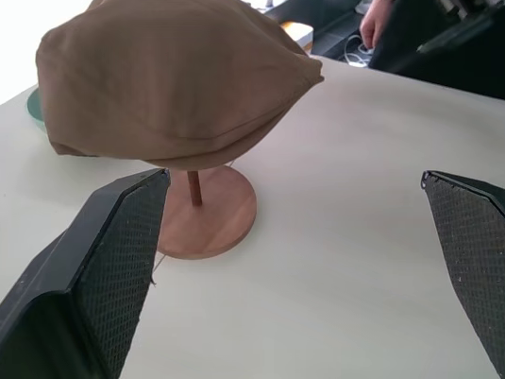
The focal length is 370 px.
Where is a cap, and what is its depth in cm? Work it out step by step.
Position in the image: (163, 77)
Opposite edges: (36, 55), (308, 90)
Apparent size = √((308 - 36)² + (90 - 55)²) = 274 px
Real size ≈ 20.0 cm
Depth = focal length · real size / apparent size = 370 · 20.0 / 274 = 27.0 cm
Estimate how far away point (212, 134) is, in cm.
26.7
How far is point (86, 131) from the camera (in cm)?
26.0
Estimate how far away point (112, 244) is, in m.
0.069
